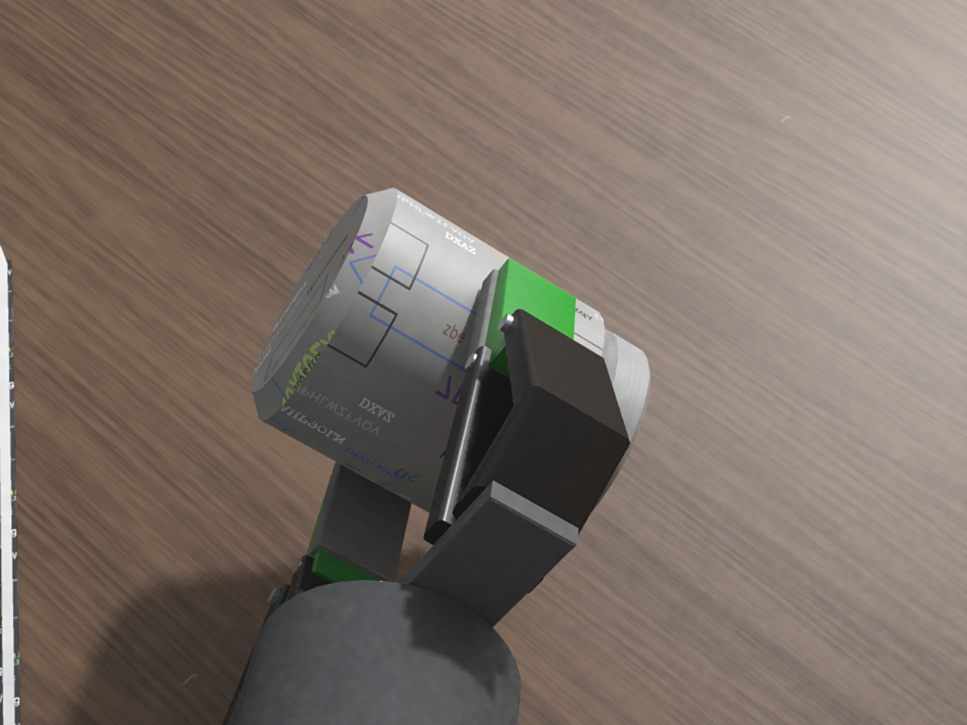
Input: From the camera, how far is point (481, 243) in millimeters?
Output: 435
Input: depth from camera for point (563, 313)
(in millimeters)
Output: 406
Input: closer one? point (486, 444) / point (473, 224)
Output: point (486, 444)
